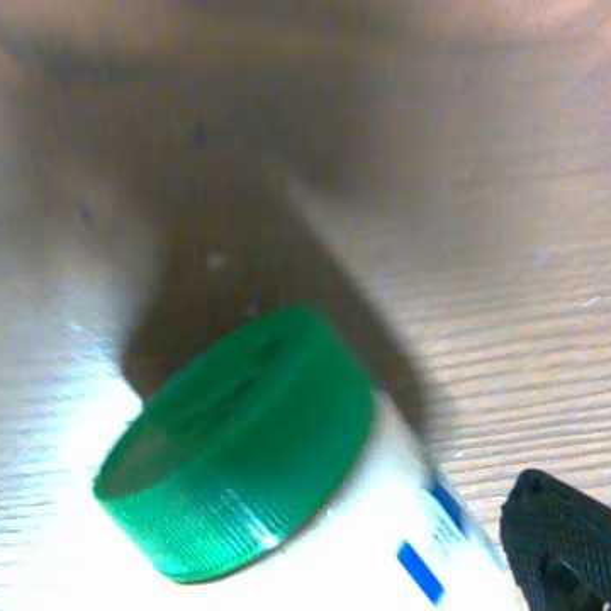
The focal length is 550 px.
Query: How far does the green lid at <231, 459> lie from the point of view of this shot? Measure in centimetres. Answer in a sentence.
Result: The camera sees the green lid at <231, 459> at a depth of 10.3 cm.
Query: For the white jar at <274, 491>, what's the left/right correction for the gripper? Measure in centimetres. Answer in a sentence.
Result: The left-right offset of the white jar at <274, 491> with respect to the end effector is 0.8 cm right.
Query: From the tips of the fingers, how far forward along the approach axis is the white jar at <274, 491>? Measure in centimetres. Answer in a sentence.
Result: For the fingertips to be even with the white jar at <274, 491>, the arm must advance 0.6 cm.
